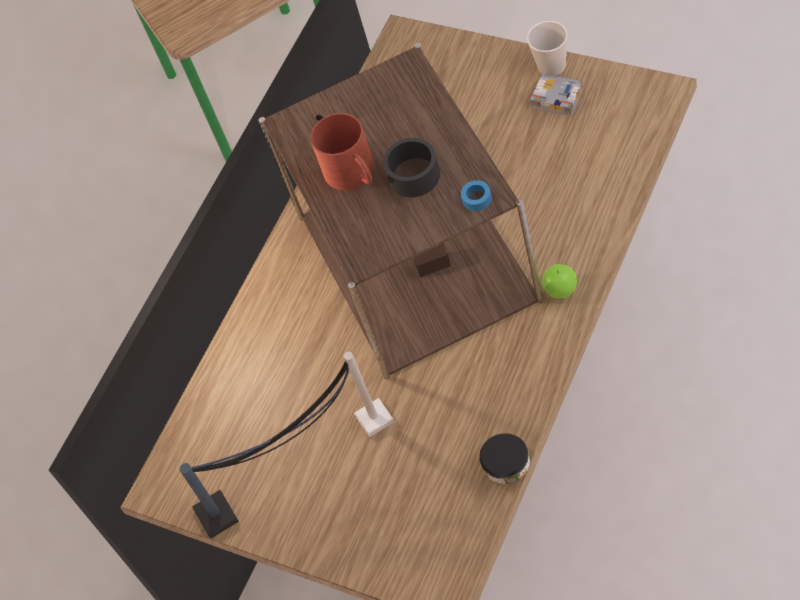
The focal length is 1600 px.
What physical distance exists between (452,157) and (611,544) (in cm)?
119.9

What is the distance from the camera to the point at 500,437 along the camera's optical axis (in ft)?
9.122

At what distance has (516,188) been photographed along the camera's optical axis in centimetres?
310.2

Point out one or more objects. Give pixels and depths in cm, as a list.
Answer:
- block (432, 260): 299.1 cm

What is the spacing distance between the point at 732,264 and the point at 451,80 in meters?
1.021

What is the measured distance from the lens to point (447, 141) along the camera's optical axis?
279.5cm

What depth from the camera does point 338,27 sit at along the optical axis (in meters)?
3.395

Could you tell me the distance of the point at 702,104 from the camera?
4.194 m

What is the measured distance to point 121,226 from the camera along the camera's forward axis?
4.335 m

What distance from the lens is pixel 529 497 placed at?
368.6 cm

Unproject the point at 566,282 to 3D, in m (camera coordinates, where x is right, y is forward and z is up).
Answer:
(0.302, 2.906, 0.032)

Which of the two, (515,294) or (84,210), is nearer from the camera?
(515,294)

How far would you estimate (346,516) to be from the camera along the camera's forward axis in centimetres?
279.3

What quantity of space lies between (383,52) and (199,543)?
43.79 inches

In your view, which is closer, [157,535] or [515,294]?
[515,294]

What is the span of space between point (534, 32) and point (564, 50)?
73mm

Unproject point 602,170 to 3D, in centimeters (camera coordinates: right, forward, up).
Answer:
(39.0, 308.7, 25.0)

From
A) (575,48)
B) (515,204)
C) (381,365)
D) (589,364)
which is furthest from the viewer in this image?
(575,48)
